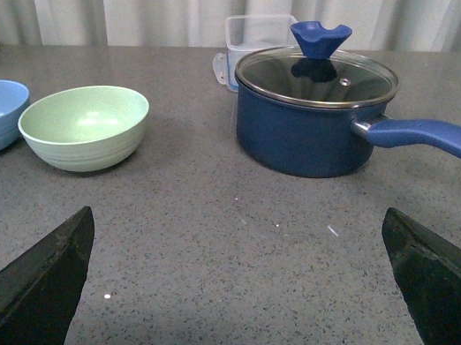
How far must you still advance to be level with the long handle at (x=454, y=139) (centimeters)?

14.1 centimeters.

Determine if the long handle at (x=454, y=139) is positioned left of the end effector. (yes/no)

No.

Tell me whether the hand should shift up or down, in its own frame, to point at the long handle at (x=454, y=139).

Down.

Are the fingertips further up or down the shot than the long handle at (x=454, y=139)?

Down.

